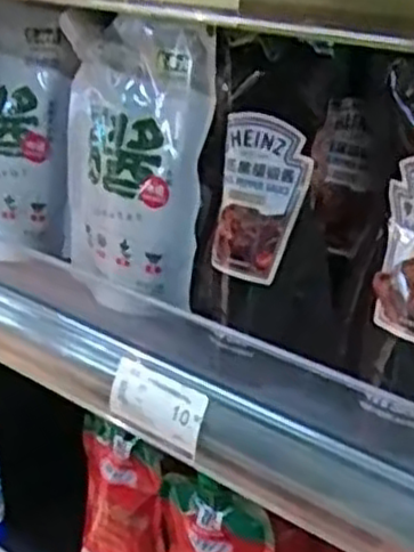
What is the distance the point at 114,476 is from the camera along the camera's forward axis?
1.788ft

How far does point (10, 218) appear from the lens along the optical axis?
1.882ft

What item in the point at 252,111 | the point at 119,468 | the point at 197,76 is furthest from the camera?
the point at 119,468

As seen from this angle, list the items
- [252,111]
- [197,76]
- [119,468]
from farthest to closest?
[119,468]
[197,76]
[252,111]

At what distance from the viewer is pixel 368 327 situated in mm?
398

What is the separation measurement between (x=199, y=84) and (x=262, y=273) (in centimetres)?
11.8

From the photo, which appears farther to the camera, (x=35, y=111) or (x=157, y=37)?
(x=35, y=111)

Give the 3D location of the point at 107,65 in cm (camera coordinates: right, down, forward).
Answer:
(-6.0, -12.7, 50.3)

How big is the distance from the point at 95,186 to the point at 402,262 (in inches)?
8.79

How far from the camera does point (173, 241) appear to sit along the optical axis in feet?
1.60

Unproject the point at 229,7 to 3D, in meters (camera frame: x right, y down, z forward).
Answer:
(0.009, -0.113, 0.355)

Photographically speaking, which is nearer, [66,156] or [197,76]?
[197,76]

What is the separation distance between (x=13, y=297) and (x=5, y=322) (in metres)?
0.02

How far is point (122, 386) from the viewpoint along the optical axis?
473 mm

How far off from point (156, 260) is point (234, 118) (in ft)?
0.37

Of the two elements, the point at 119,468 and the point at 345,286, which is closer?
the point at 345,286

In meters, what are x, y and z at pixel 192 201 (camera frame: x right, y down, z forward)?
(-0.009, -0.043, 0.478)

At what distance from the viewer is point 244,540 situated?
1.548 feet

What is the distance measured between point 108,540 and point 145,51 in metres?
0.33

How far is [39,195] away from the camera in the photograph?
22.31 inches

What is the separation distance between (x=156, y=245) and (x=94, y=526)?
0.22 metres

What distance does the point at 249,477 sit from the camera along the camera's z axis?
43.3cm

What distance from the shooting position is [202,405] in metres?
0.44
